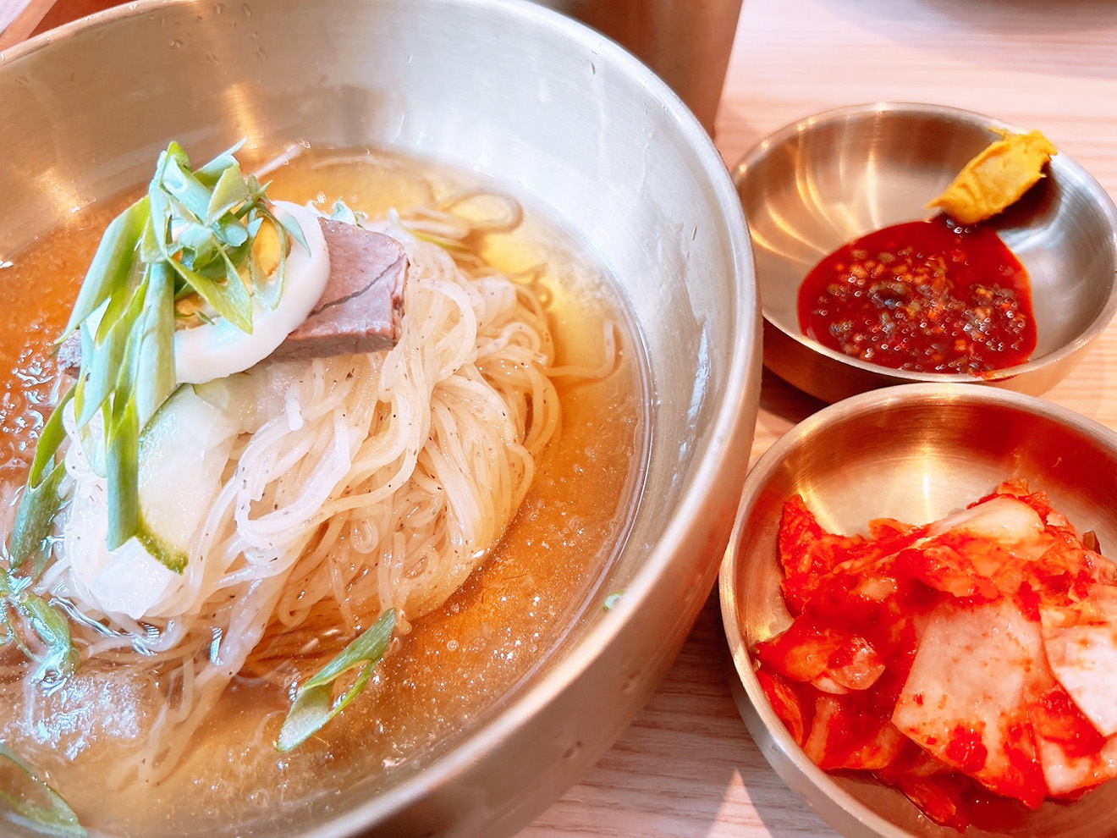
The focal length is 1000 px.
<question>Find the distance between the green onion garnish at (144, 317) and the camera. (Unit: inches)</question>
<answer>7.1 inches</answer>
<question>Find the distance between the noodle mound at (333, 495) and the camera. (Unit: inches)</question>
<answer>8.1 inches</answer>
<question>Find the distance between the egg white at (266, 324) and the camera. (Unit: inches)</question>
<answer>7.4 inches</answer>
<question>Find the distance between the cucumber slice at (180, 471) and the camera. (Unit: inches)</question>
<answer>7.7 inches</answer>
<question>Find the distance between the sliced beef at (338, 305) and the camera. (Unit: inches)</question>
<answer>7.8 inches</answer>
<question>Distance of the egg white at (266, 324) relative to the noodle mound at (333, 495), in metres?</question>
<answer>0.039 metres</answer>
